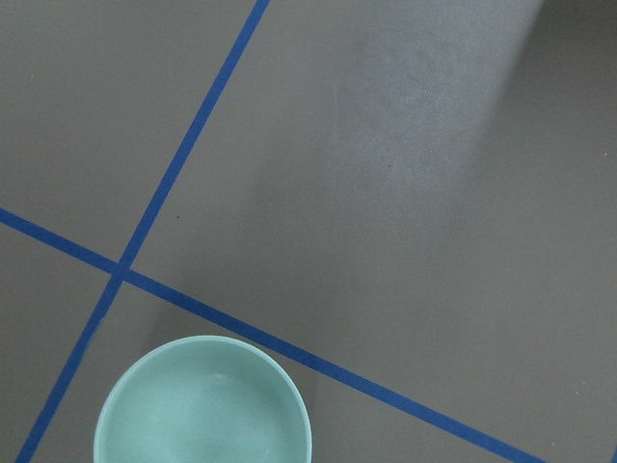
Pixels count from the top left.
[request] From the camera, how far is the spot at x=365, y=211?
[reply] around 35.3 cm
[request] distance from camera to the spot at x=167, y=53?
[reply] around 36.9 cm
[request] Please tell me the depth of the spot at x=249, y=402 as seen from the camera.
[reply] around 32.7 cm
